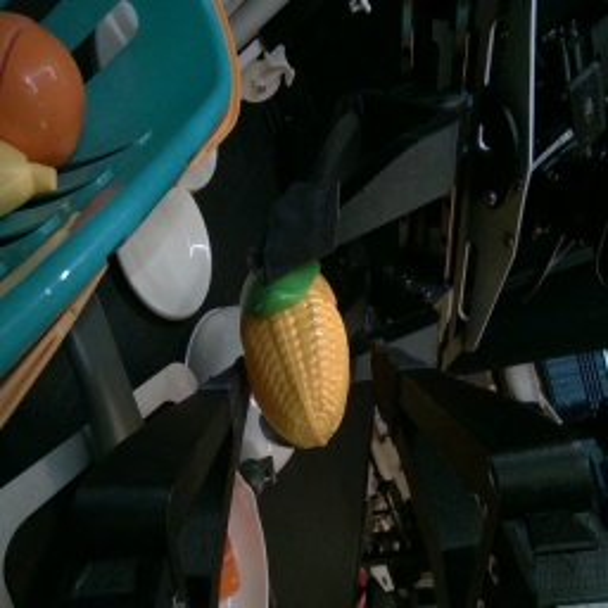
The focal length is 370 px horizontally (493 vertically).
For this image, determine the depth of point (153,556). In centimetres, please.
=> 6.9 cm
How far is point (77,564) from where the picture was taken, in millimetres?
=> 68 mm
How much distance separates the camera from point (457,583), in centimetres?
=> 9.8 cm
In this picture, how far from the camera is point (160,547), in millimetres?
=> 68 mm
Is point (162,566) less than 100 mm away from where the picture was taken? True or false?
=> true
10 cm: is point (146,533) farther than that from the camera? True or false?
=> false
